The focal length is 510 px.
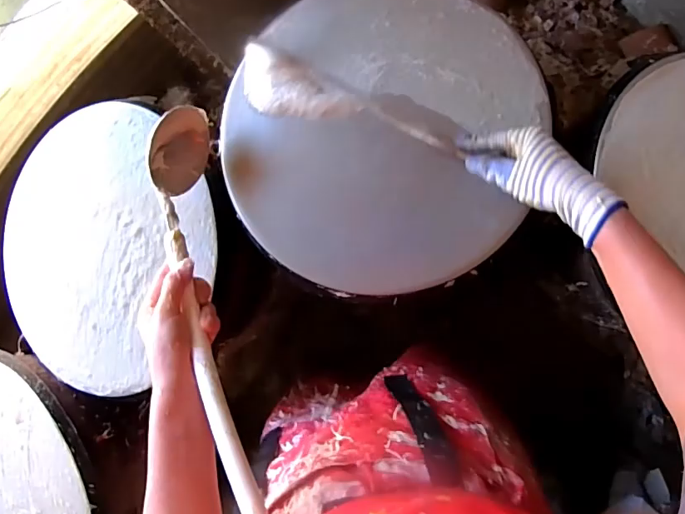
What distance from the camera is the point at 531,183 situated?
429mm

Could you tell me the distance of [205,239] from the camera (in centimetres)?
58.8

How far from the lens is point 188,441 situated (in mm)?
381

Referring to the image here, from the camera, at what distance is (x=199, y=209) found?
0.59 m

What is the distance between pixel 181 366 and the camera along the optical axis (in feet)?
1.33

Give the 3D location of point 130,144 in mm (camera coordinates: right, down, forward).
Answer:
(-282, -141, 616)

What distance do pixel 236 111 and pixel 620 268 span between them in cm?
44.6

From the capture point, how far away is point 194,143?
0.56 metres

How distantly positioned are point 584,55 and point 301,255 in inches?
25.74

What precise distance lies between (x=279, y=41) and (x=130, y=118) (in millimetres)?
227

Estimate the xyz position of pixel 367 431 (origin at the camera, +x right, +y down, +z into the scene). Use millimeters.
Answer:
(21, 175, 494)

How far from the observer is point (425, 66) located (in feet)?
1.73

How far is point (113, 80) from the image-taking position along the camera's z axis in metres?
1.11

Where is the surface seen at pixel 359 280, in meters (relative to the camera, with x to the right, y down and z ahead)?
(0.018, 0.025, 0.545)

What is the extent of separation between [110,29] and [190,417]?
0.96 metres

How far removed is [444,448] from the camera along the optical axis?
1.458 feet
